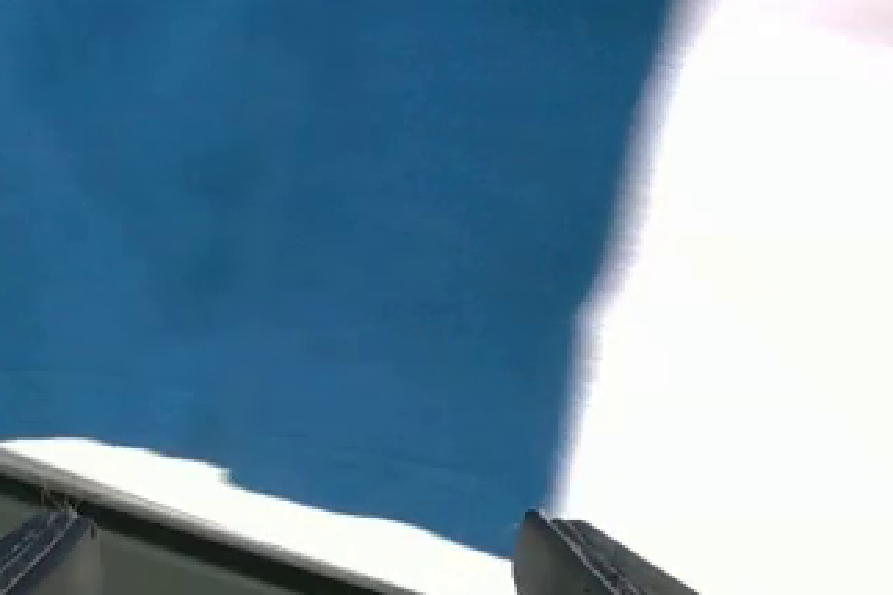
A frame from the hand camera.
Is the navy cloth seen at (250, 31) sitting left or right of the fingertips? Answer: left
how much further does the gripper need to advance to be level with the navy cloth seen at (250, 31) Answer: 13.2 cm
